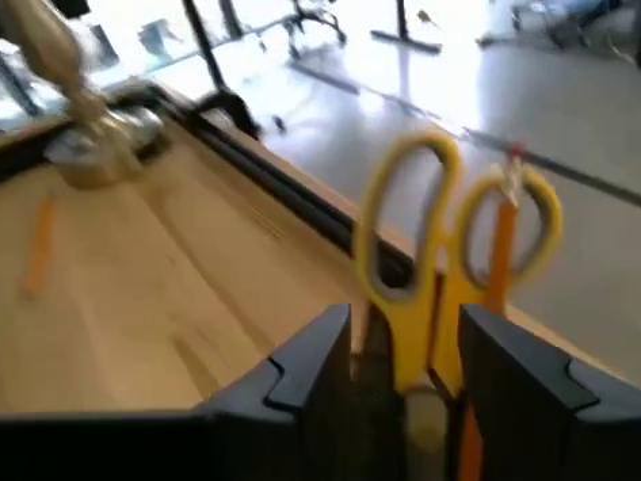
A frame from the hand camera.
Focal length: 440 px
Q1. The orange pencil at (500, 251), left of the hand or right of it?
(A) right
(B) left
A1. A

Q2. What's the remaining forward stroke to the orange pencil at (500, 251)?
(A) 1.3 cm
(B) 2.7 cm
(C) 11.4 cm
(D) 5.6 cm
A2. D

